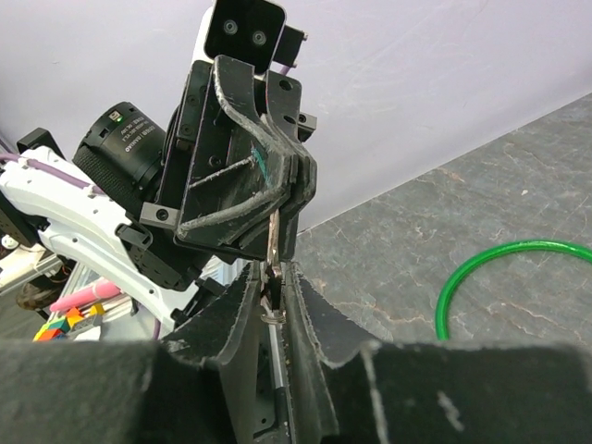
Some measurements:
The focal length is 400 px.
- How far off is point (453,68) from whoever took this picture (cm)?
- 68.0 centimetres
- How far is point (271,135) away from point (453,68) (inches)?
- 25.1 inches
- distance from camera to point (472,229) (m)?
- 0.557 metres
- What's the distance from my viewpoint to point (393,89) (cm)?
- 68.4 centimetres
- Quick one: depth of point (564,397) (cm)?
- 3.2 centimetres
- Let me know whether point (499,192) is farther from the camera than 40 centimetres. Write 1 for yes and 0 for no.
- 1
